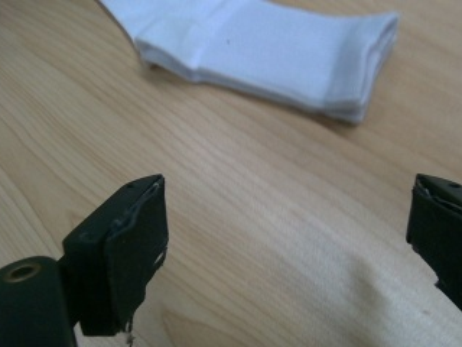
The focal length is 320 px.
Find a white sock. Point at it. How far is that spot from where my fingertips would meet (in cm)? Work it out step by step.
Where the fingertips would meet: at (285, 191), depth: about 11.2 cm
White sock: at (298, 57), depth: about 19.6 cm
Ahead = object depth - fingertip depth = 19.6 - 11.2 = 8.4 cm
Right of the fingertips: about 1.5 cm
Down from the fingertips: about -7.9 cm
Straight-line distance = sqrt(ahead^2 + right^2 + down^2) = sqrt(8.4^2 + 1.5^2 + (-7.9)^2) = 11.6 cm
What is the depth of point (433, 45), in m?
0.195
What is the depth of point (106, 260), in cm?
6.3
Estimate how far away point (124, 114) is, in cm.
19.1
